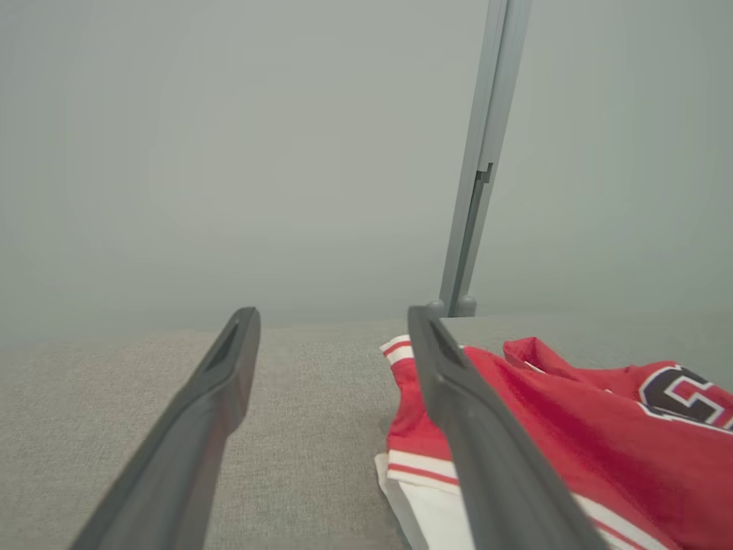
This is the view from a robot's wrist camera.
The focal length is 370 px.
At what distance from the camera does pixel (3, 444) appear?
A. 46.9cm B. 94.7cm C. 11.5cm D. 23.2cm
D.
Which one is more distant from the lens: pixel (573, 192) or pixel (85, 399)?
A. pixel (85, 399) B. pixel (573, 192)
B.
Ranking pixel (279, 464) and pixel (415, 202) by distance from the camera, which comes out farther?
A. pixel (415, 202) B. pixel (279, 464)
A.
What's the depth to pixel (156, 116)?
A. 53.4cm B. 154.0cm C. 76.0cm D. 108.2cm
A.
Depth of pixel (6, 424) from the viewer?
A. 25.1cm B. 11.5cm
A.
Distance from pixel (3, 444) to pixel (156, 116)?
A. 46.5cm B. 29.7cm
A.
